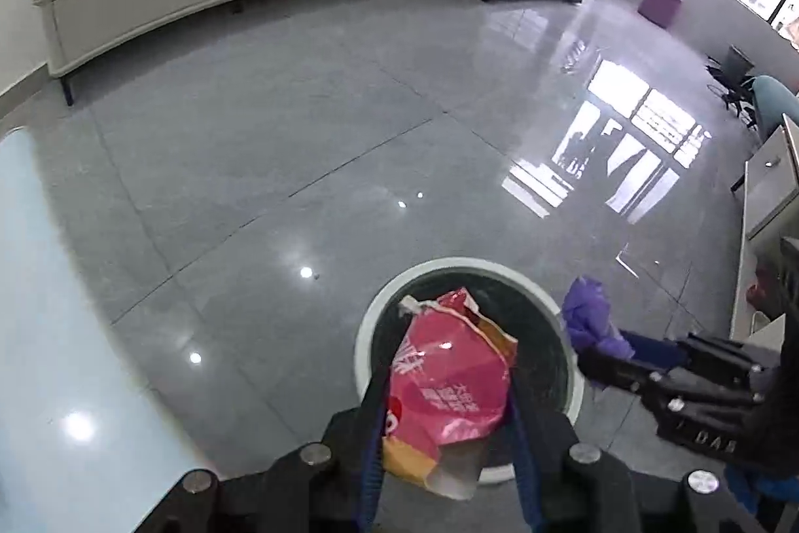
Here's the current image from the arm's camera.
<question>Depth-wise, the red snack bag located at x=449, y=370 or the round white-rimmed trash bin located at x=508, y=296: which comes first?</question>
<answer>the red snack bag</answer>
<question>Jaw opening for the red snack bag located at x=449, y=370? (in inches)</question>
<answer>approx. 1.2 inches</answer>
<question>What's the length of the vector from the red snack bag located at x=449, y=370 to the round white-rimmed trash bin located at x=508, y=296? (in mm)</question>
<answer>approx. 393 millimeters</answer>
